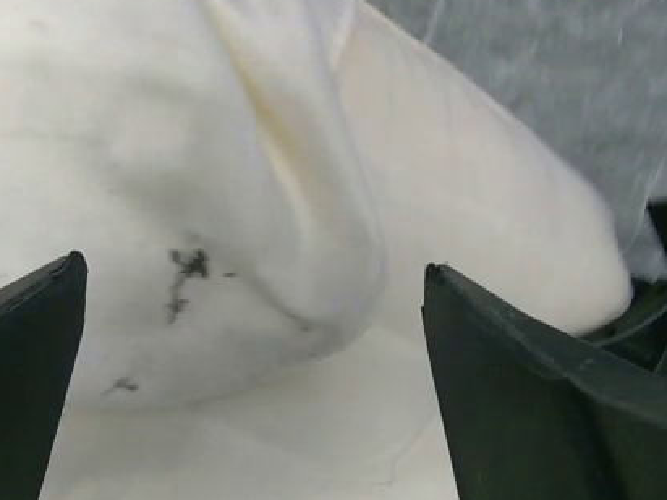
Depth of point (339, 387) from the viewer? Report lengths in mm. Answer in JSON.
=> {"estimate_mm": 279}
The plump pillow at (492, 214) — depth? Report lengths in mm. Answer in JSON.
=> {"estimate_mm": 301}
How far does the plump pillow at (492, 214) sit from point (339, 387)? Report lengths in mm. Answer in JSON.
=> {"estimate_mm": 106}
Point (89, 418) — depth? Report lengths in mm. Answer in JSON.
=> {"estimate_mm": 233}
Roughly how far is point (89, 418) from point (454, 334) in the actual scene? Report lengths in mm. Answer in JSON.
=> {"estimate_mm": 161}
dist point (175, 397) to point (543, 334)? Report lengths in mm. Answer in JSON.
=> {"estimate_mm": 171}
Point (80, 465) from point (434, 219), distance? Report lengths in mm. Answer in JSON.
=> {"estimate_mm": 177}
